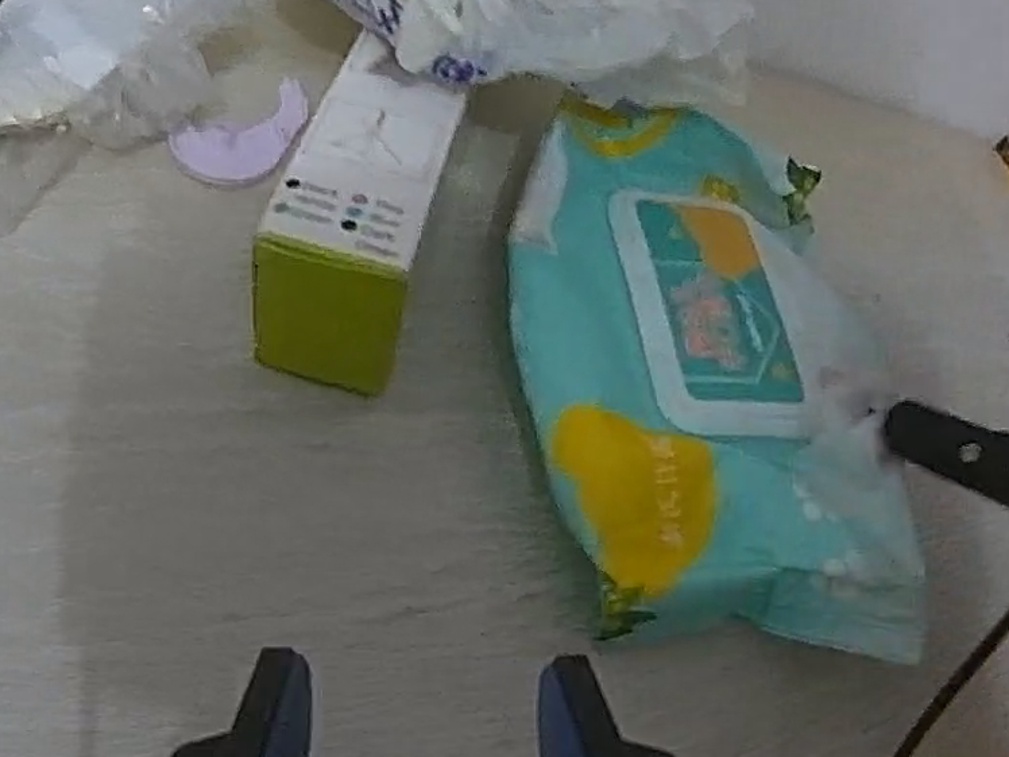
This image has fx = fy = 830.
Operator: Disregarding distance from the camera, which is smaller: the teal wipes pack seen at column 710, row 398 or the green-and-white box seen at column 351, row 203?
Robot: green-and-white box
Operator: Up or down: where is the white plastic bag seen at column 604, row 26 in the image relative to the teal wipes pack seen at column 710, row 398?
Robot: up
Operator: Using the teal wipes pack seen at column 710, row 398 as the anchor, which vertical direction in the image is the green-and-white box seen at column 351, row 203? Answer up or down.
Robot: up
